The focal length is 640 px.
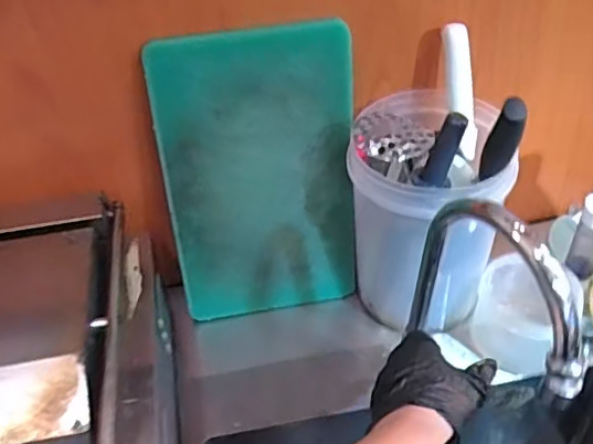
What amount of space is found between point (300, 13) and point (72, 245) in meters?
0.302

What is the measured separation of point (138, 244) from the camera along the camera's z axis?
2.216 ft

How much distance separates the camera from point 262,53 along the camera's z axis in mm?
590

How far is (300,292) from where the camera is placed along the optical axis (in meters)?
0.747

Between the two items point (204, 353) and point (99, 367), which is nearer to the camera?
point (99, 367)

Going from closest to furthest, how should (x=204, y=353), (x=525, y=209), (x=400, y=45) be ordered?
1. (x=400, y=45)
2. (x=204, y=353)
3. (x=525, y=209)

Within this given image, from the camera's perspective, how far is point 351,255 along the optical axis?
73.3 cm

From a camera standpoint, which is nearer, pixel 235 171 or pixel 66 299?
pixel 66 299

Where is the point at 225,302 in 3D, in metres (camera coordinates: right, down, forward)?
(-0.082, 0.093, 0.738)

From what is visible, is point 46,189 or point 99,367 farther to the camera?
point 46,189

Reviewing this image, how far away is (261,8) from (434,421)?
388mm

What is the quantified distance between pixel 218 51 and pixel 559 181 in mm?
479

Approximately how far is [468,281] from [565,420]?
24.7 centimetres

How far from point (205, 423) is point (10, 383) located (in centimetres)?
21.8

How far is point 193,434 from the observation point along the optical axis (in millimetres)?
630

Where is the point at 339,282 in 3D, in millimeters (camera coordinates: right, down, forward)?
(51, 71, 753)

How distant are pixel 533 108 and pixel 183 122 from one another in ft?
1.326

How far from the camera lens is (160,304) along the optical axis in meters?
0.647

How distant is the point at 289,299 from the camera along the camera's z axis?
29.61 inches

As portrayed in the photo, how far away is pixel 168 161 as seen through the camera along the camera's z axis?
63.0 cm

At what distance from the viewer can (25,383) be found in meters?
0.476

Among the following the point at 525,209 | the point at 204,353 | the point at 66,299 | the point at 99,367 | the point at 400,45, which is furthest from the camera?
the point at 525,209

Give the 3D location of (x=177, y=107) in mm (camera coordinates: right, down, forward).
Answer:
(-113, -108, 600)
